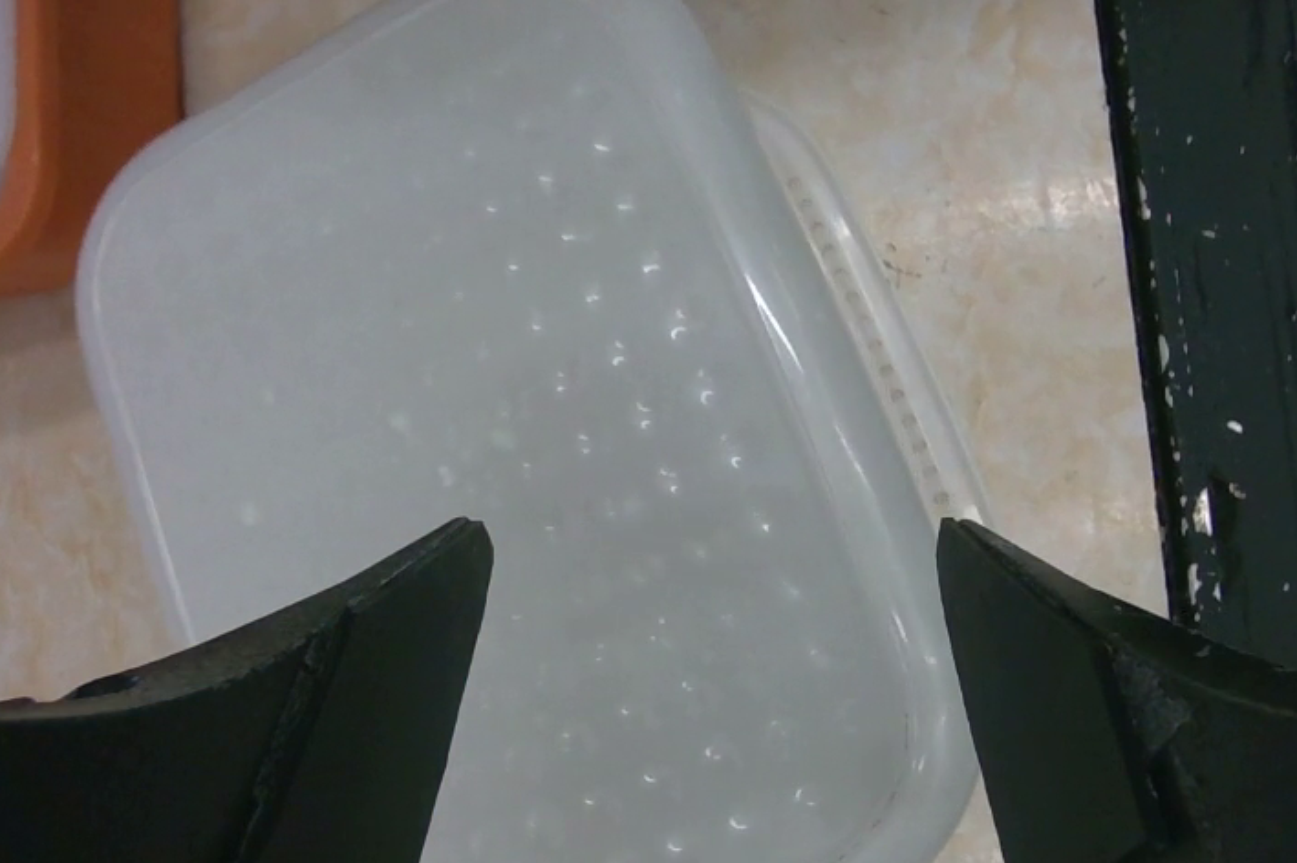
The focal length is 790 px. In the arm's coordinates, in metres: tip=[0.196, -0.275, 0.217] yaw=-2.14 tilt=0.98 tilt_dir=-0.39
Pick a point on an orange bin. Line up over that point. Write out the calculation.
Orange bin: at (96, 59)
Where the gripper would land: (762, 533)
Gap right in the picture ≈ -0.324 m
Gap up in the picture ≈ 0.211 m
Picture right, in the arm's axes = (cos(yaw), sin(yaw)) = (cos(-2.14), sin(-2.14)) = (-0.539, -0.842)
Picture up, in the arm's axes = (-sin(yaw), cos(yaw)) = (0.842, -0.539)
Move = gap right × picture right + gap up × picture up = -0.324 × (-0.539, -0.842) + 0.211 × (0.842, -0.539) = (0.352, 0.159) m
New position = tip + move = (0.196, -0.275) + (0.352, 0.159) = (0.548, -0.116) m
Length of the move = √(0.352² + 0.159²) = 0.386 m
Lined up before moving (within 0.02 m)? 0.386 ≥ 0.02, so no
